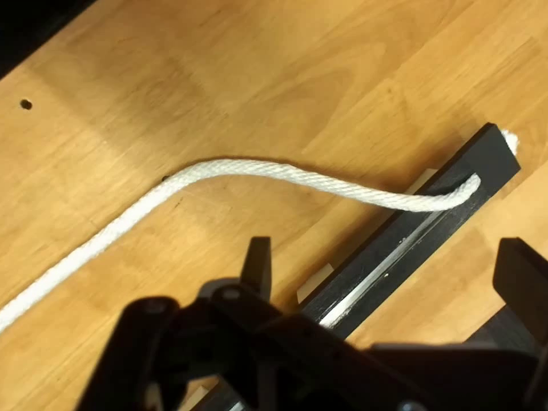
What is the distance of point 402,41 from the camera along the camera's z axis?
43.7 centimetres

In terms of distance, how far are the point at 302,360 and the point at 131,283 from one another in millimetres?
401

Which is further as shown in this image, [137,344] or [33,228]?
[33,228]

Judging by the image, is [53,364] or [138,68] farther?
[53,364]

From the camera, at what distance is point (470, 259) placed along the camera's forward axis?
543mm

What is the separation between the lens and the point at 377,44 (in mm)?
433

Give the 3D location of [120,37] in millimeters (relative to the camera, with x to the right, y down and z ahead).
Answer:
(-134, -148, 382)

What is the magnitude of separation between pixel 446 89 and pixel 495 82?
68mm

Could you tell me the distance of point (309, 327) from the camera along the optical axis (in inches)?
3.62

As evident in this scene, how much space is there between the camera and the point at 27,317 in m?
0.436

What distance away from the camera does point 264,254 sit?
0.465 feet

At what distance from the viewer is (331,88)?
0.436 m

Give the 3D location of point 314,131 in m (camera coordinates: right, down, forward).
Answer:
(0.043, -0.079, 0.445)

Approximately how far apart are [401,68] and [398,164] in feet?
0.348

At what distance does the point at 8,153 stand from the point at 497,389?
1.394 feet

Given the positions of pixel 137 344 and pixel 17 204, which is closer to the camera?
pixel 137 344

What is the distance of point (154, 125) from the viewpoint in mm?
409

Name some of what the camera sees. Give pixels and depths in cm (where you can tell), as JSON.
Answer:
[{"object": "rope", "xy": [300, 174]}, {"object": "white tuft", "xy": [510, 141], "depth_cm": 44.2}, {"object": "long grooved rail", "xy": [393, 274], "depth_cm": 45.5}]
